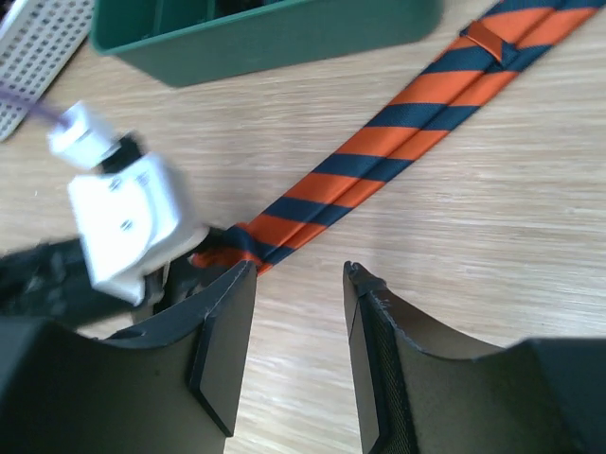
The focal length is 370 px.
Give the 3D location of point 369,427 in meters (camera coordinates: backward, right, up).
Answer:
(-0.096, 0.017, -0.052)

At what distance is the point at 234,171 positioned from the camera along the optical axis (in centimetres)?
34.9

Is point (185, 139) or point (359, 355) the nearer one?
point (359, 355)

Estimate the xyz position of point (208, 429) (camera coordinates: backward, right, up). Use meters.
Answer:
(-0.084, -0.022, -0.046)

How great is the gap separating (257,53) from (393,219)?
0.594ft

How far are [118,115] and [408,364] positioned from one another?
459 millimetres

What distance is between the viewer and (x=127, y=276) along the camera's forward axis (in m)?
0.169

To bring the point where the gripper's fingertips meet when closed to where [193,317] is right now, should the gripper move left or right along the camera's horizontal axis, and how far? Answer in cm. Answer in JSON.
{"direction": "left", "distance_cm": 2.3}

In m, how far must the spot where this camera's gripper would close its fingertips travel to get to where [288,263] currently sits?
0.164

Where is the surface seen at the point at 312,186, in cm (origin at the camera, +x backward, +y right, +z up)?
(-30.1, 0.7, 3.2)

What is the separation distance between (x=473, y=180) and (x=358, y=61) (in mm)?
141

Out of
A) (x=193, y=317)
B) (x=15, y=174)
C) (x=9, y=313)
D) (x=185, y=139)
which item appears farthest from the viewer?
(x=15, y=174)

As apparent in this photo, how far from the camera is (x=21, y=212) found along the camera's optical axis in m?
0.475

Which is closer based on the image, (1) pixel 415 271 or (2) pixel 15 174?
(1) pixel 415 271

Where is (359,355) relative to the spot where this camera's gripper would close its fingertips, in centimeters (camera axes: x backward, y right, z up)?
(3.7, 2.0, -2.1)

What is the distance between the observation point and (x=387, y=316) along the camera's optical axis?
0.296 feet

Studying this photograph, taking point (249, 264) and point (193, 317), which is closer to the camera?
point (193, 317)

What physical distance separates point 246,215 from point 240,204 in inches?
0.50

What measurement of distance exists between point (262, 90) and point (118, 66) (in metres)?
0.213

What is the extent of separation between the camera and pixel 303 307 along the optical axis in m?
0.301

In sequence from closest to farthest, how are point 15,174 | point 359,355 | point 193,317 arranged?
point 193,317
point 359,355
point 15,174

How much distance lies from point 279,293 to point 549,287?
195 mm

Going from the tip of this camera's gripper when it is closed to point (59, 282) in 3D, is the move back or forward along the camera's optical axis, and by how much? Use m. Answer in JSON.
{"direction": "forward", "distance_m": 0.048}

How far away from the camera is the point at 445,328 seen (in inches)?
3.31

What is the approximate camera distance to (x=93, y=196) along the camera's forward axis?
0.526ft

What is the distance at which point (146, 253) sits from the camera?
160 millimetres

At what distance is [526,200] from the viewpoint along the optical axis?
24.8 centimetres
